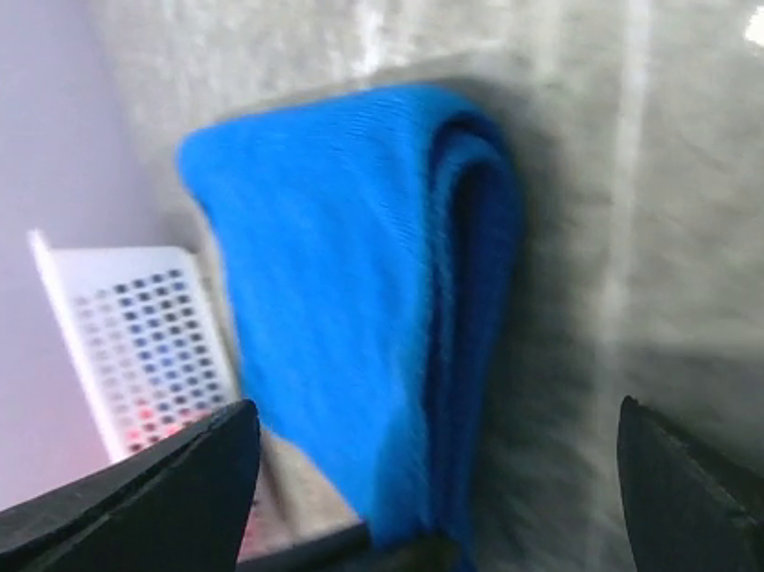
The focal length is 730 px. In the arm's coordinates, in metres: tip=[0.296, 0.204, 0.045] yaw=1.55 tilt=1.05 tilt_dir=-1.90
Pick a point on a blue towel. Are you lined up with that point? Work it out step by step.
Blue towel: pixel (363, 210)
Where the gripper would land, going straight down: (571, 367)
Error right in the image ≈ -0.075 m
Error up in the image ≈ 0.011 m
Image right, in the arm's axes = (cos(yaw), sin(yaw)) = (cos(1.55), sin(1.55)) = (0.021, 1.000)
Image up, in the arm's axes = (-sin(yaw), cos(yaw)) = (-1.000, 0.021)
Move = error right × image right + error up × image up = -0.075 × (0.021, 1.000) + 0.011 × (-1.000, 0.021) = (-0.013, -0.075) m
Goal = tip + move = (0.296, 0.204) + (-0.013, -0.075) = (0.283, 0.129) m
Distance to move = √((-0.013)² + (-0.075)²) = 0.076 m
Lined up (within 0.02 m)? 0.076 ≥ 0.02, so no
